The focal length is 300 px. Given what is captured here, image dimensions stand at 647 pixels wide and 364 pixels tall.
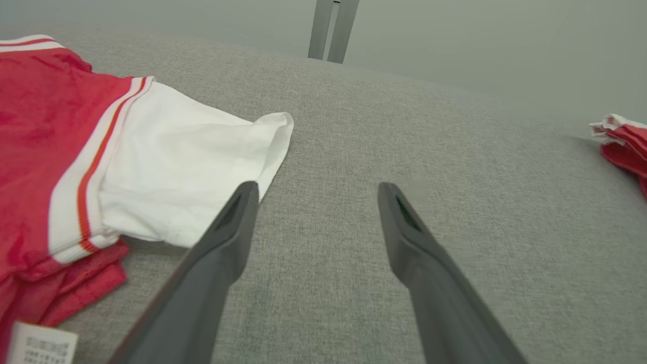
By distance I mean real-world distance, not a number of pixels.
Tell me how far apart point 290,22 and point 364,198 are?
20.54 inches

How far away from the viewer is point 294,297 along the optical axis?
0.143 meters

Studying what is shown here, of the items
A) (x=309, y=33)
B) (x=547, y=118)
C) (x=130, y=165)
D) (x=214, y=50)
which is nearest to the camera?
(x=130, y=165)

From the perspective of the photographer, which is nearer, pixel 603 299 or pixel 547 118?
pixel 603 299

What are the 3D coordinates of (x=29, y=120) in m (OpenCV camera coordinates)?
(-0.164, -0.034, 0.152)

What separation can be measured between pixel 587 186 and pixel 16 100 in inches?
16.31

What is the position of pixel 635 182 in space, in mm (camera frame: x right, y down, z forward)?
(296, 0, 283)

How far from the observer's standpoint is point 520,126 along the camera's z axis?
1.048 ft

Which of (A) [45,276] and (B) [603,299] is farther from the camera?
(B) [603,299]

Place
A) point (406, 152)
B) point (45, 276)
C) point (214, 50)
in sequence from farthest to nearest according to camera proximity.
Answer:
point (214, 50) > point (406, 152) > point (45, 276)

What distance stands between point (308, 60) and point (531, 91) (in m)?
0.628

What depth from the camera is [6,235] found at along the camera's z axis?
10.3 centimetres

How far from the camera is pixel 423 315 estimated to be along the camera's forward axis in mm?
71

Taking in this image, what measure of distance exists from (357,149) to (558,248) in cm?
14.7

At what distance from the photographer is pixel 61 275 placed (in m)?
0.115

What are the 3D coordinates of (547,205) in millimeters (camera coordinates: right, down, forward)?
(166, 18, 226)

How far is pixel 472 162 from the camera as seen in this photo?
246mm

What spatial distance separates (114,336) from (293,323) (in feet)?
0.244

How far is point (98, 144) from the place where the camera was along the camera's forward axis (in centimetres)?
16.9

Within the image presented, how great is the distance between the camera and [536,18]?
595mm

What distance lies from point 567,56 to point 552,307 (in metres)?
0.720

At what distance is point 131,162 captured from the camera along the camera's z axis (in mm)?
167

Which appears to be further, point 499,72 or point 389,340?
point 499,72
